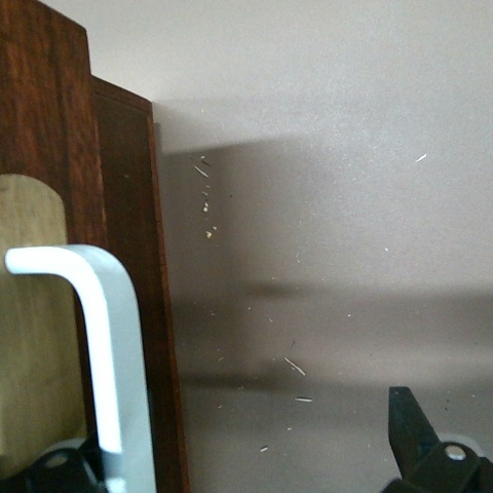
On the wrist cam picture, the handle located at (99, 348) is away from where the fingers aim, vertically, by 41 mm up.
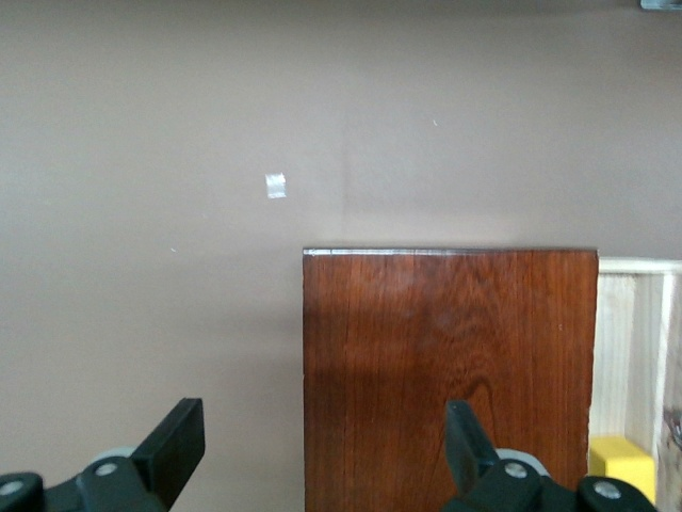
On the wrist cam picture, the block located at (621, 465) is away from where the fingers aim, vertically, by 170 mm down.
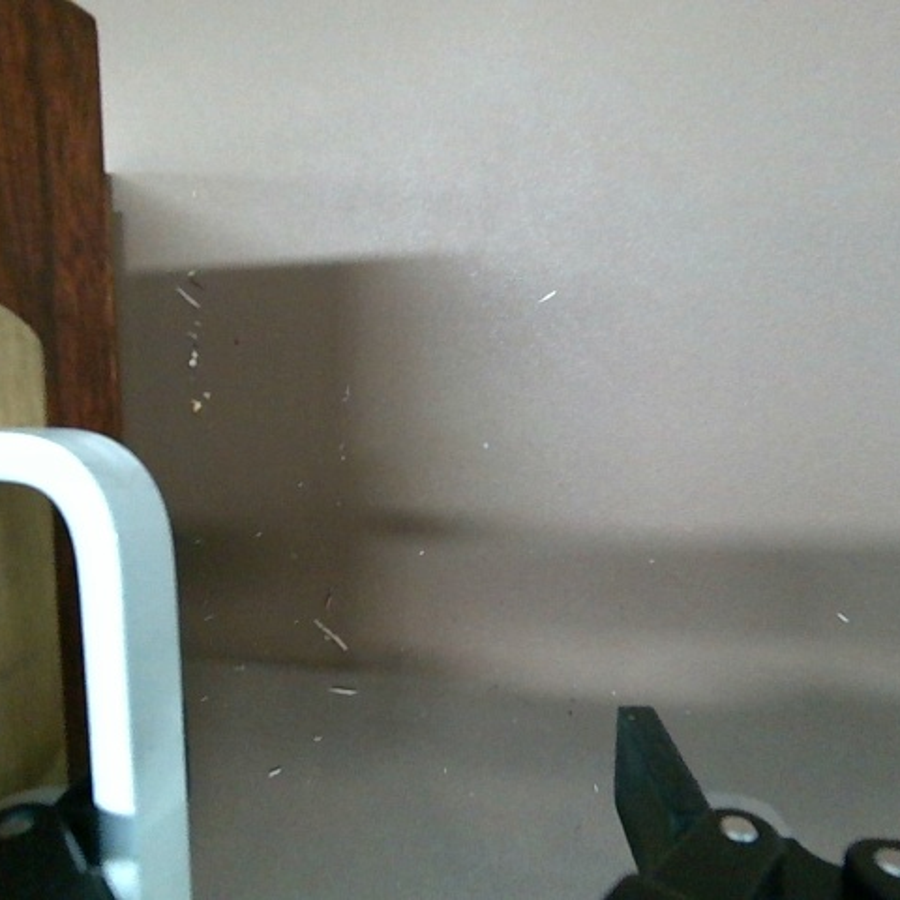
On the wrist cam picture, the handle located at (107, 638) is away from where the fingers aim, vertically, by 41 mm up.
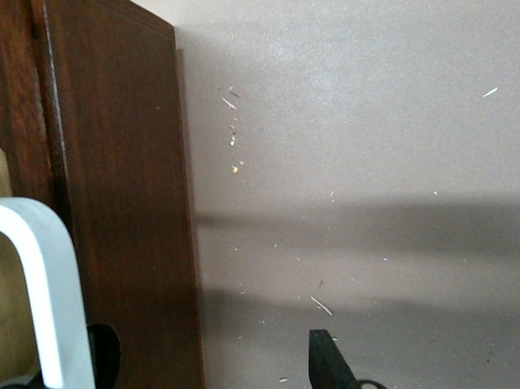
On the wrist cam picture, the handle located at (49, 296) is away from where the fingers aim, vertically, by 42 mm up.
